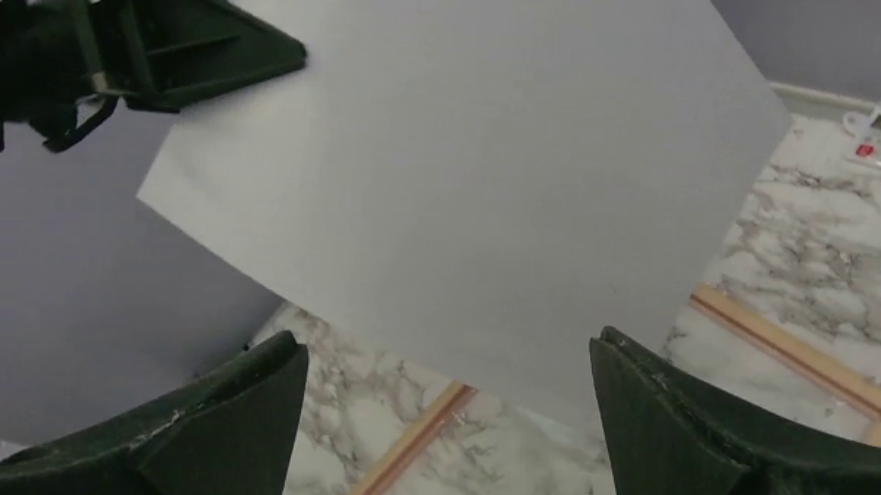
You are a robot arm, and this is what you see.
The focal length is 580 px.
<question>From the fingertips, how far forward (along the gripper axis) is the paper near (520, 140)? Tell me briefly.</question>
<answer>7.5 inches from the fingertips.</answer>
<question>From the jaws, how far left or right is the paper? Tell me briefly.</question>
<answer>1.5 inches right, approximately.</answer>
